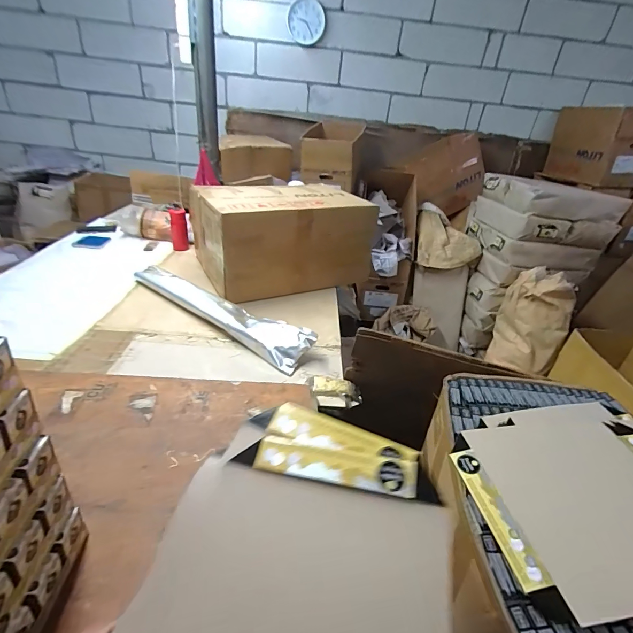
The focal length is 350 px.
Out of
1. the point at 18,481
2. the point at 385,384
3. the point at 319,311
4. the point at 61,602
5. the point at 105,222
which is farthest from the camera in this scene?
the point at 105,222

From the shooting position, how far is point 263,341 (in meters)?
1.012

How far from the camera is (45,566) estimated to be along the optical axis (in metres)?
0.464

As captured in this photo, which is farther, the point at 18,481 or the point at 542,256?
the point at 542,256

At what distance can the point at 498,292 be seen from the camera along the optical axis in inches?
85.54

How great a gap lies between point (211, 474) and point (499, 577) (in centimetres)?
35.0

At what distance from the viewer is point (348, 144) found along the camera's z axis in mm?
2107

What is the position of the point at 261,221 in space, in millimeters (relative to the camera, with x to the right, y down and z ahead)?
(-180, -316, 1160)

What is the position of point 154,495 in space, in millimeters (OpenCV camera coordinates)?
(-282, 310, 629)

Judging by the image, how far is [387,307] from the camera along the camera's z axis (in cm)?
241.9

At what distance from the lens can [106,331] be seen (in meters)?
1.074

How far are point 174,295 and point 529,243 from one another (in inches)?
74.20

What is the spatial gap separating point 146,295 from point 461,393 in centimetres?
109.6

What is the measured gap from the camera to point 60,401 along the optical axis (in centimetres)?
79.1

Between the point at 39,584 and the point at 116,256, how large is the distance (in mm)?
1437

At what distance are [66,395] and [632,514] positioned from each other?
3.483ft

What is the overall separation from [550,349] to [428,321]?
71.2 centimetres

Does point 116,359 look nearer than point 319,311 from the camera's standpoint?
Yes

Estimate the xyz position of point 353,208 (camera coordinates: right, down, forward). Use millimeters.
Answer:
(140, -411, 1322)

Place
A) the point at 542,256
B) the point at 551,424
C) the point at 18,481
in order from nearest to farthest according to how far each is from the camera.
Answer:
the point at 18,481
the point at 551,424
the point at 542,256

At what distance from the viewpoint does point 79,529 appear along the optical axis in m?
0.543

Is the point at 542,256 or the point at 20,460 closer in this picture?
the point at 20,460

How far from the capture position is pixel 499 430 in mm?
584
